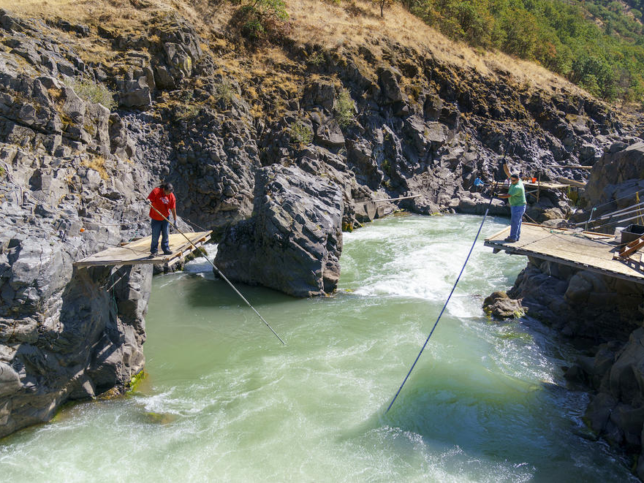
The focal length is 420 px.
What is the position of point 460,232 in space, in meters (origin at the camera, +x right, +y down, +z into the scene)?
(7.67, -0.53, 23.29)

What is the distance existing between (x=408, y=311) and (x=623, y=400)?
6.14m

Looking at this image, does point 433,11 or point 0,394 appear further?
point 433,11

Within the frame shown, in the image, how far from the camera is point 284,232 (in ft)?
47.7

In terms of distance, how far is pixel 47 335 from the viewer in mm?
7858

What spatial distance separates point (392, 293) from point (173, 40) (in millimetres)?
19068

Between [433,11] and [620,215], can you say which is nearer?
[620,215]

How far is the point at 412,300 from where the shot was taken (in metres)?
14.1

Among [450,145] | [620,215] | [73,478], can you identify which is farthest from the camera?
[450,145]

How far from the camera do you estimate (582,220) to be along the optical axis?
16.8 metres

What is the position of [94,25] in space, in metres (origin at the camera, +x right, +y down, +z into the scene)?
(-12.05, -11.48, 22.70)

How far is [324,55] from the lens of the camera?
100 ft

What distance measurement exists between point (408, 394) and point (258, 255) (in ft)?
24.9

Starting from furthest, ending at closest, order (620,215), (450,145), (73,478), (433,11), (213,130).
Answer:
(433,11), (450,145), (213,130), (620,215), (73,478)

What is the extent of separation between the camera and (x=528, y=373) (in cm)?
1022

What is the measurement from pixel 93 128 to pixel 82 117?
0.79 metres

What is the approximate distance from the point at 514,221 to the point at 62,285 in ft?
32.3

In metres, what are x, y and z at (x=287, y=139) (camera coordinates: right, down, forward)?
(-2.00, -6.01, 24.91)

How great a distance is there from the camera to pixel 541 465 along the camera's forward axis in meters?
7.46

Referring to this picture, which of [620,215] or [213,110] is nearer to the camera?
[620,215]

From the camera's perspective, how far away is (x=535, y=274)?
14353 millimetres

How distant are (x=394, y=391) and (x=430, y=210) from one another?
20.5 meters

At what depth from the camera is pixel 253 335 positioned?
12003 millimetres
